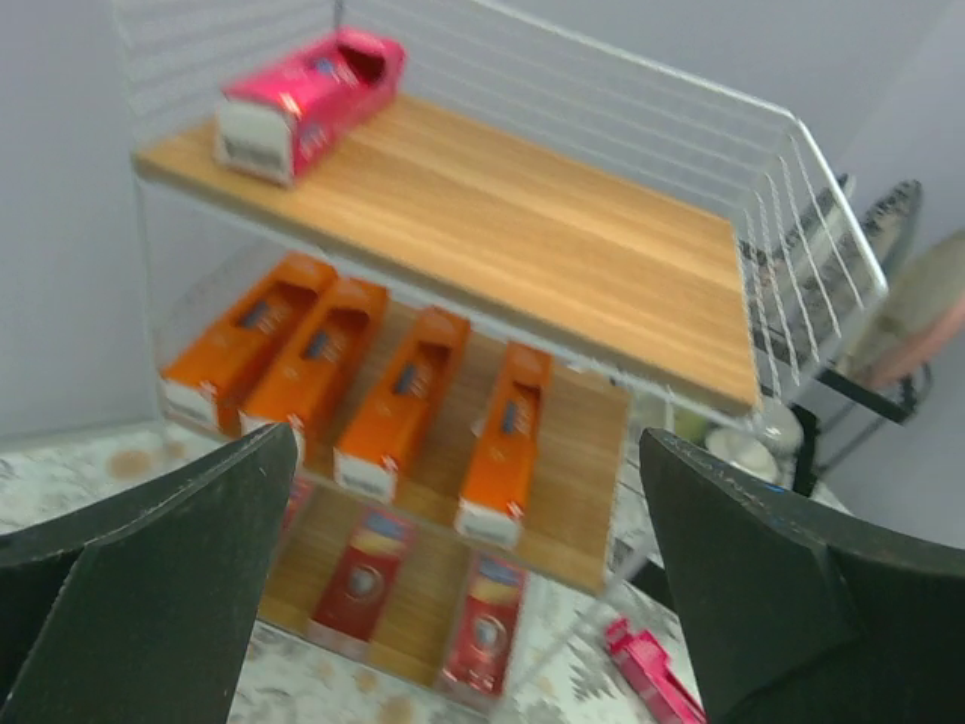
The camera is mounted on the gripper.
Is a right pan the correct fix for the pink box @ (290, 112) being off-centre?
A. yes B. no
B
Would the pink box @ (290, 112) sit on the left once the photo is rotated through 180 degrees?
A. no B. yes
A
